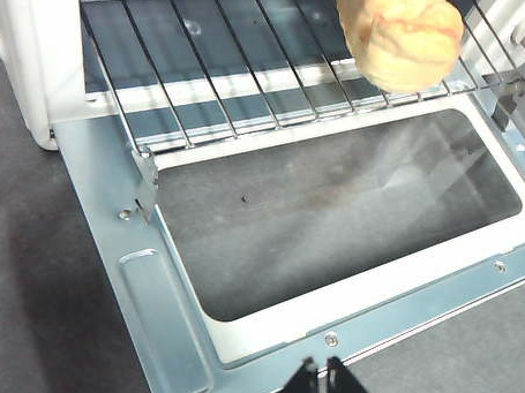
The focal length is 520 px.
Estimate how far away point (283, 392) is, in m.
0.099
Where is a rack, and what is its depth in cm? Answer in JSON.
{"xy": [195, 83], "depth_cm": 28.3}
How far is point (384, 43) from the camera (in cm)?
28.4
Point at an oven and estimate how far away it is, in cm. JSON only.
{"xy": [287, 212], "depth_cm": 33.0}
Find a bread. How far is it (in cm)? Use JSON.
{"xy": [403, 31], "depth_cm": 27.9}
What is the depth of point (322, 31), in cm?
37.7
